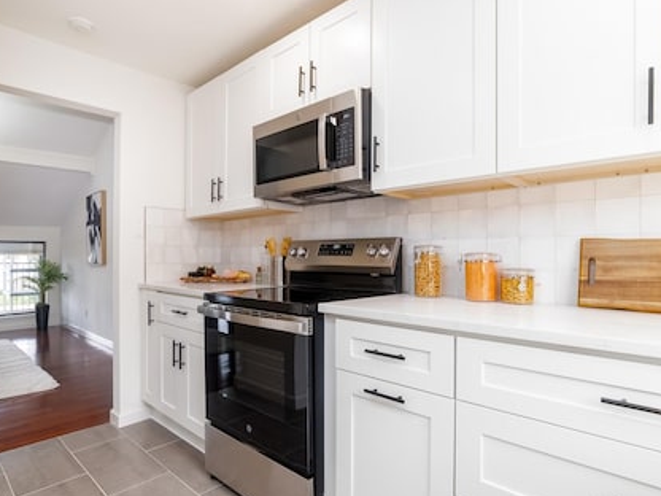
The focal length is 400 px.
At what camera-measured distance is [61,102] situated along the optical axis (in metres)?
2.42

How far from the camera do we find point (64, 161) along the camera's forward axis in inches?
195

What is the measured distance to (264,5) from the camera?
205 cm

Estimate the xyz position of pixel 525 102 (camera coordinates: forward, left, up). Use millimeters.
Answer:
(1326, -621, 463)

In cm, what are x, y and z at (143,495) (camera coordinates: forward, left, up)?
(181, 86, -114)

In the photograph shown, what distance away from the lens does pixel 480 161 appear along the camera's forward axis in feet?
4.67

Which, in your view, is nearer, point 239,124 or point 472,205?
point 472,205

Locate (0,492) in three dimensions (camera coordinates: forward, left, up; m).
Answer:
(1.82, 1.55, -1.14)

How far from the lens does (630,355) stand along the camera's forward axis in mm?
921

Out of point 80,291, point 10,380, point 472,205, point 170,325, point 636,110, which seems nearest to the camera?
point 636,110

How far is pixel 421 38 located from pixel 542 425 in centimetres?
137

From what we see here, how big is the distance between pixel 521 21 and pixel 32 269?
7.47 metres

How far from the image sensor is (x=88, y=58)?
250cm

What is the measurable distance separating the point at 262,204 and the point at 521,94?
1416 mm

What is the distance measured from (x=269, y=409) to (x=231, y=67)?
85.8 inches

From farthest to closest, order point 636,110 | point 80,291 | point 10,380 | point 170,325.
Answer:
point 80,291
point 10,380
point 170,325
point 636,110

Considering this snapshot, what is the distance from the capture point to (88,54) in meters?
2.50

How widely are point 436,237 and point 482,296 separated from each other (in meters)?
0.37

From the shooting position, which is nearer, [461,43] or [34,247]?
[461,43]

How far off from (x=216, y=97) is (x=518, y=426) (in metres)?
2.40

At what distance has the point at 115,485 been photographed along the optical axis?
1.89 metres

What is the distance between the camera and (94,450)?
7.35 feet

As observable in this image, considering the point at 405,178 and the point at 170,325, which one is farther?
the point at 170,325
